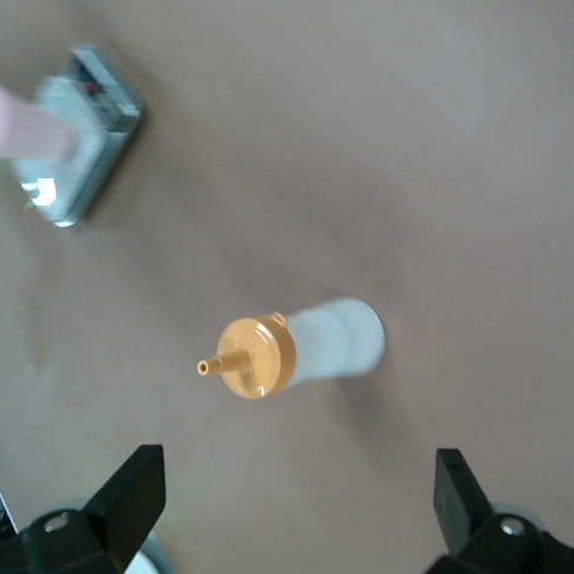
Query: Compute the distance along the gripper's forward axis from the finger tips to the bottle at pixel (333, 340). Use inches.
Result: 7.4 inches.
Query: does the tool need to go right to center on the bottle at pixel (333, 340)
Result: Yes.
